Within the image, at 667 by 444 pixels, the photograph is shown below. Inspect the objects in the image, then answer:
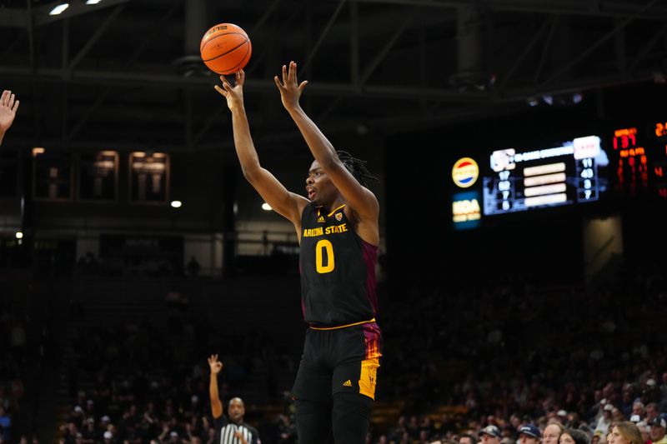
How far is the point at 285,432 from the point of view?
23641 millimetres

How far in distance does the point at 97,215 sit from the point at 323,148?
34.5 metres

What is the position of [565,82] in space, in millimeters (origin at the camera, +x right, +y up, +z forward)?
(5594, 3354, 25312)

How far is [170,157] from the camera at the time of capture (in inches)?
1566

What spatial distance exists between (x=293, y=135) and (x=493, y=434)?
18825 mm

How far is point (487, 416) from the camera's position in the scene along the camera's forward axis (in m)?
23.3

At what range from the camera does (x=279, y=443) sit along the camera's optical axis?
2288 centimetres

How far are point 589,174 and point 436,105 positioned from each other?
6.25 meters

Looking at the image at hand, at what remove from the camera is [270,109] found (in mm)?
32188

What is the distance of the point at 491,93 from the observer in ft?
86.6

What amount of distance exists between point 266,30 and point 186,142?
13.4 ft

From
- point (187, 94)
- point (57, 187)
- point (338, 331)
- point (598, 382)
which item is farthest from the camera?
point (57, 187)

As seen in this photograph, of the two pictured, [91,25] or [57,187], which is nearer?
[91,25]

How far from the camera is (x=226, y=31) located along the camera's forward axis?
727 cm

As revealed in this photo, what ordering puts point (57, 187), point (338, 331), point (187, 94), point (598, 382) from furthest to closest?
point (57, 187), point (187, 94), point (598, 382), point (338, 331)

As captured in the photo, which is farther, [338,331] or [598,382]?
[598,382]

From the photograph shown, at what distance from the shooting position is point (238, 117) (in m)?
6.63

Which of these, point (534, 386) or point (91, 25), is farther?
point (91, 25)

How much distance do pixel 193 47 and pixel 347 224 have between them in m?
16.8

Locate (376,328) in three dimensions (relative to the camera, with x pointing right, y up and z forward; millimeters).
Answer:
(253, -628, 6180)

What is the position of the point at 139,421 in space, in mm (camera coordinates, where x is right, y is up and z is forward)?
(-4713, -4845, 25547)

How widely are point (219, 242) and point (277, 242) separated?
2.21 metres

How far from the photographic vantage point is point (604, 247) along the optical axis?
3161 cm
